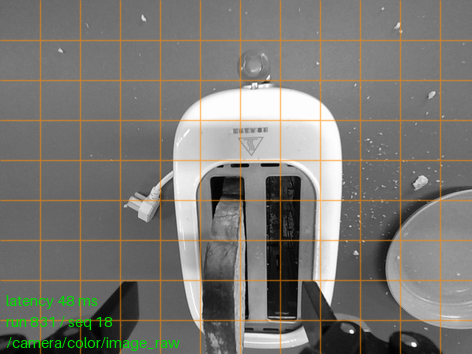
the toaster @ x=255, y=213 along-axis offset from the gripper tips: 2.3 inches
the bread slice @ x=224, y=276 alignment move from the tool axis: Right 0.1 inches, then up 0.3 inches
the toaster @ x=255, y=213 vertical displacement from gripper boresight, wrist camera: Up 1.3 inches
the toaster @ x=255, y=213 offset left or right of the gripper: Right 0.9 inches
